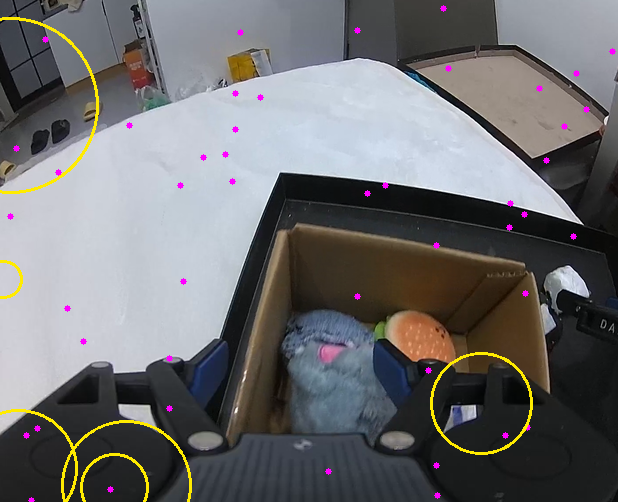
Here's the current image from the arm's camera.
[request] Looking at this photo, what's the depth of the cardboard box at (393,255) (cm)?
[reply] 17.3cm
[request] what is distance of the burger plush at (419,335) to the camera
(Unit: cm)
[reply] 19.2cm
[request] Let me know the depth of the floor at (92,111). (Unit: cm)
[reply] 142.6cm
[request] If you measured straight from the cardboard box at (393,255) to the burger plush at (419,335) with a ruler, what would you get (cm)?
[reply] 5.9cm
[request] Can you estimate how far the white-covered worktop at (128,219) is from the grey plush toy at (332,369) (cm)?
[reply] 29.0cm
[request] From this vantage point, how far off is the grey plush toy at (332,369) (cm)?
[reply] 15.1cm
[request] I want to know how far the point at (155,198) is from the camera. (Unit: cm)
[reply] 34.4cm
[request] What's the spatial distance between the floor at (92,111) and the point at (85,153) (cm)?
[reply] 146.2cm
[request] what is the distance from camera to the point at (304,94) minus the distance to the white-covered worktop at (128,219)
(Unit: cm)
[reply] 15.0cm
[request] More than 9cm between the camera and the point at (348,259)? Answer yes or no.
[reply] yes
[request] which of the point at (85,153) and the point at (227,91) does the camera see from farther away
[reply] the point at (227,91)
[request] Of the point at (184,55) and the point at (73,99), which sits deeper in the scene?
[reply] the point at (73,99)
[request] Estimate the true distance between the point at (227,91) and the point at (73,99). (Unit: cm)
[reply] 205.3cm
